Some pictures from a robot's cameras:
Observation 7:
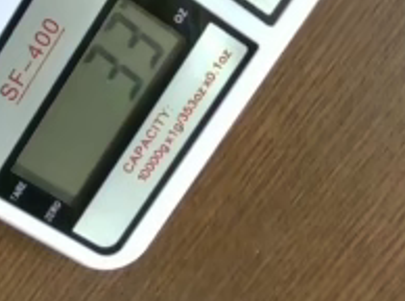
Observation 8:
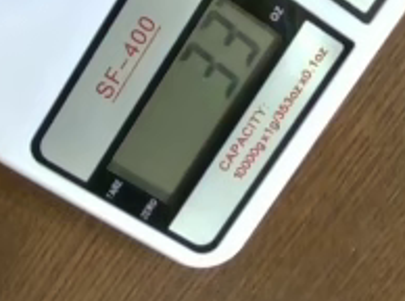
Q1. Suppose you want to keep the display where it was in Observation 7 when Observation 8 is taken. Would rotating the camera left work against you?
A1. Yes.

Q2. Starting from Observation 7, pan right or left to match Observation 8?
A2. Left.

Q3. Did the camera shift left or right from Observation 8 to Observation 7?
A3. Right.

